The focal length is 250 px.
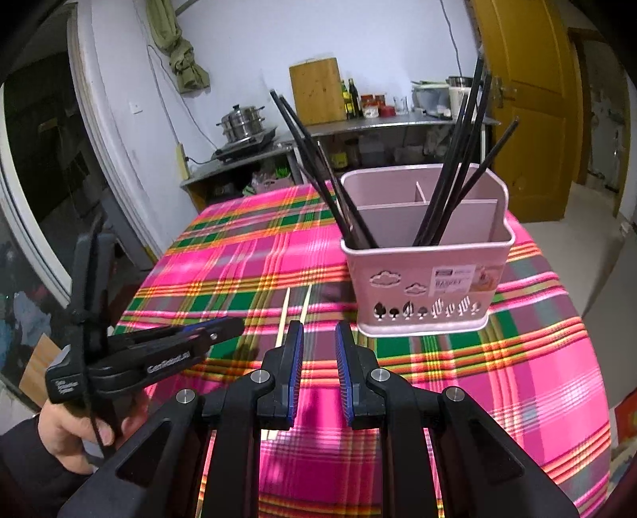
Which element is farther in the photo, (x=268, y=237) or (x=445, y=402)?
(x=268, y=237)

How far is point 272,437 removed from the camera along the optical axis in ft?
0.60

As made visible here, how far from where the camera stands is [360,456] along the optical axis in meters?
0.16

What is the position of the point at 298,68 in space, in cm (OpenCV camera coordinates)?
(-11.7, -125.3, 116.0)

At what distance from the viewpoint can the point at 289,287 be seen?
332 mm

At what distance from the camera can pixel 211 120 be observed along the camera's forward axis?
1.42 meters

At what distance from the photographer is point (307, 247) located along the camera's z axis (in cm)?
39.1

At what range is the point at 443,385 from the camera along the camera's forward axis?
0.18 m

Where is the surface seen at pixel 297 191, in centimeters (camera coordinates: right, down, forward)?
(-4.9, -19.3, 59.7)

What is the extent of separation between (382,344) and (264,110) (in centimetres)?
168.0

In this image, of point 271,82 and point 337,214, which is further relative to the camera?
point 271,82

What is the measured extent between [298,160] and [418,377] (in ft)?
3.96

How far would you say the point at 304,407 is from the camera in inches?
8.01

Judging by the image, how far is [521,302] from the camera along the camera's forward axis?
0.21 m

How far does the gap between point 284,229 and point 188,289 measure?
21.0 centimetres

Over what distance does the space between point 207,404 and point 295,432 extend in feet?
0.53

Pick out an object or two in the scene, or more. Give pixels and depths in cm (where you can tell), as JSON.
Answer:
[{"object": "wooden board", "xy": [316, 90], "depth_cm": 122.9}, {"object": "yellow door", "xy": [529, 100]}, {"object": "steel counter", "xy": [398, 124], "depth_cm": 98.1}, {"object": "pink utensil holder", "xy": [426, 275], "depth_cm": 18.3}, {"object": "pot", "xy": [243, 122], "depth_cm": 117.6}]

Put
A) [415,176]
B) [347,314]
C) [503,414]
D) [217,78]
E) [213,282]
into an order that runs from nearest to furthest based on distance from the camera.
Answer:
[503,414]
[415,176]
[347,314]
[213,282]
[217,78]
